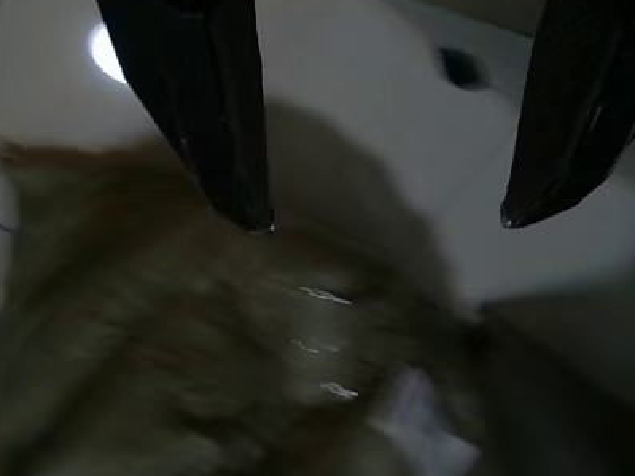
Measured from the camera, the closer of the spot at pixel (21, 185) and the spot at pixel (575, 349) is the spot at pixel (21, 185).
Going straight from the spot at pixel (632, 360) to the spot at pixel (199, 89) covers 905 mm.
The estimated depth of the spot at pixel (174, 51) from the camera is 76 mm.
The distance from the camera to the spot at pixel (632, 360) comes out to 844 mm.
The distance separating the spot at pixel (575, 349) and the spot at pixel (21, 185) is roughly 718 mm.
